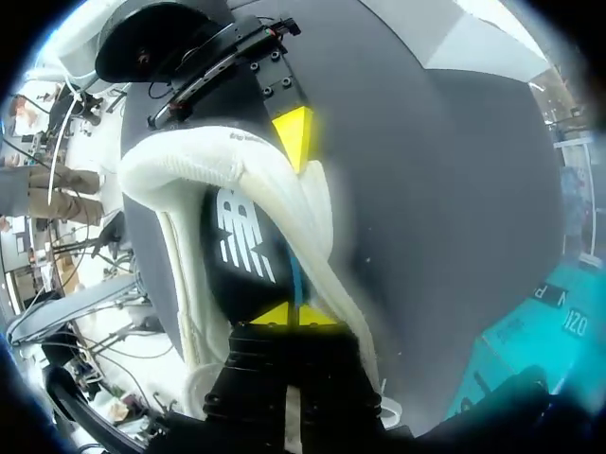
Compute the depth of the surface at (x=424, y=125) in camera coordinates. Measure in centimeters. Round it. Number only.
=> 13
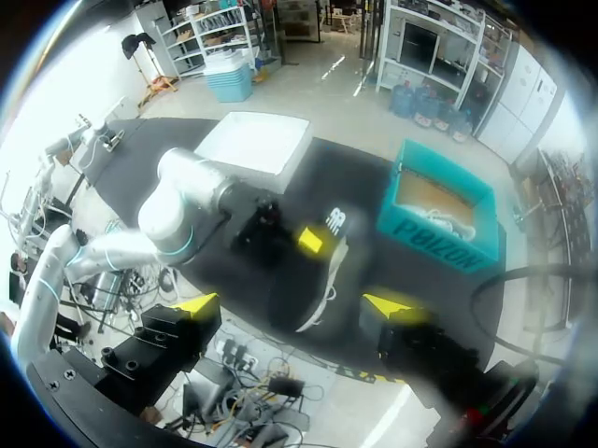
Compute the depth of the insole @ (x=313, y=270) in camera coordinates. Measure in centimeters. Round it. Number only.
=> 31
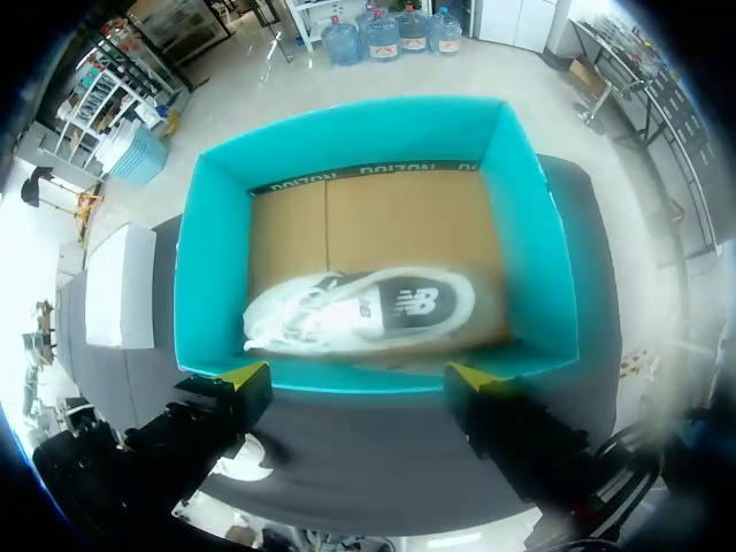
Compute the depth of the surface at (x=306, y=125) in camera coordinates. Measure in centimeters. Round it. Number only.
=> 24
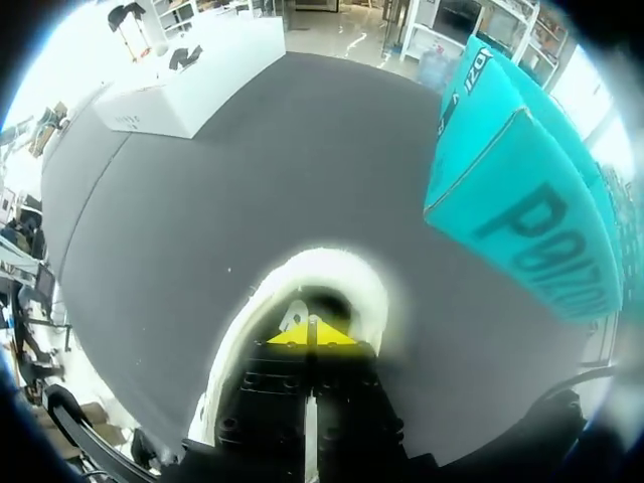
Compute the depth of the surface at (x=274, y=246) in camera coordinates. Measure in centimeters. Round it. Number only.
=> 19
